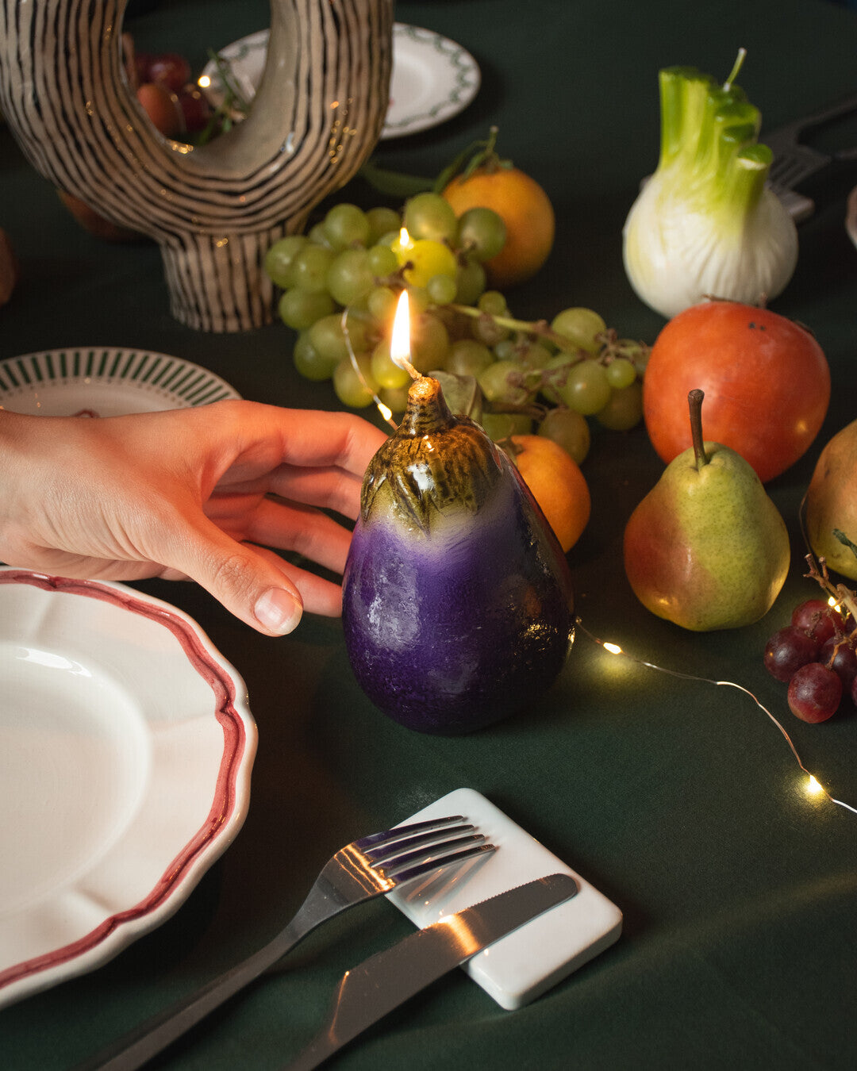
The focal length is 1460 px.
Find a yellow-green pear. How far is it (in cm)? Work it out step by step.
Pixel: (706, 540)
Edges: (697, 390), (710, 630)
Apparent size = √((710 - 697)² + (630 - 390)²) = 240 px
Physical size ≈ 9.0 cm
Distance from the camera = focal length × physical size / apparent size = 1460 × 9.0 / 240 = 54.8 cm
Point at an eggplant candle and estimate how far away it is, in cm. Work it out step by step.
Pixel: (452, 578)
Edges: (426, 376), (468, 730)
Apparent size = √((468 - 426)² + (730 - 376)²) = 356 px
Physical size ≈ 12.0 cm
Distance from the camera = focal length × physical size / apparent size = 1460 × 12.0 / 356 = 49.2 cm
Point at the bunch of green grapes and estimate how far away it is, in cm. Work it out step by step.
Pixel: (447, 321)
Edges: (271, 247), (640, 404)
Apparent size = √((640 - 271)² + (404 - 247)²) = 401 px
Physical size ≈ 18.1 cm
Distance from the camera = focal length × physical size / apparent size = 1460 × 18.1 / 401 = 65.9 cm
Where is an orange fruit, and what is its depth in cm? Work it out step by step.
Pixel: (516, 216)
Edges: (481, 167), (536, 271)
Apparent size = √((536 - 481)² + (271 - 167)²) = 118 px
Physical size ≈ 5.9 cm
Distance from the camera = focal length × physical size / apparent size = 1460 × 5.9 / 118 = 73.0 cm
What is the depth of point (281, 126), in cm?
69.3
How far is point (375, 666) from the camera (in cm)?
50.7
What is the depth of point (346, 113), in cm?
69.4
